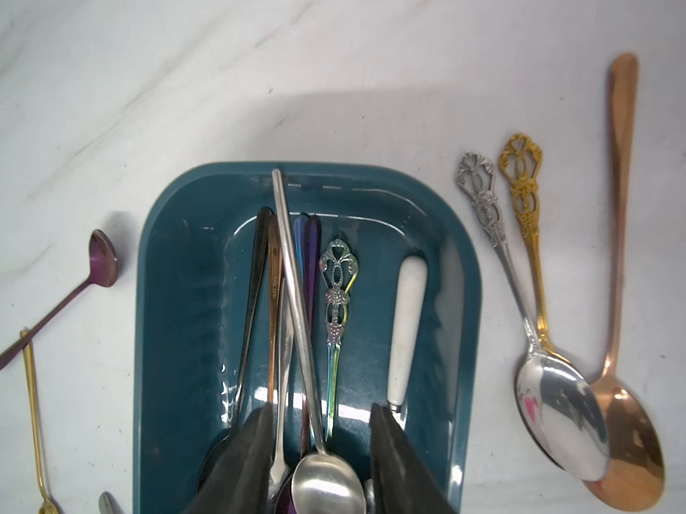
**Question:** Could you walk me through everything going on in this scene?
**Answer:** A dark teal plastic container sits on a pale, marble-look surface with several utensils inside it, including one with a white handle. More spoons in silver, gold, copper and purple tones lie on the surface on either side. Two dark gripper fingers reach in from the bottom edge over the container.

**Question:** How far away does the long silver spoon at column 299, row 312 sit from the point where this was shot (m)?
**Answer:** 0.16m.

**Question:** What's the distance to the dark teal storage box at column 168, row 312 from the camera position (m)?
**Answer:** 0.16m.

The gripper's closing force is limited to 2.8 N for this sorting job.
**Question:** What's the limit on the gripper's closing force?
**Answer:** 2.8 N

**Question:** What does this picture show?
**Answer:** It shows a view from above of a teal container holding assorted utensils, with more spoons lying around it on a light marbled surface.

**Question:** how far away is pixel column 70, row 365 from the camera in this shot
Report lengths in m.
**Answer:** 0.24m.

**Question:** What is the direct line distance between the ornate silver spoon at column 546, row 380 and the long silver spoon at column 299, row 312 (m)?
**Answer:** 0.14m.

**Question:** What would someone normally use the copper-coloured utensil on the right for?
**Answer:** It is normally used for scooping, stirring or eating food.

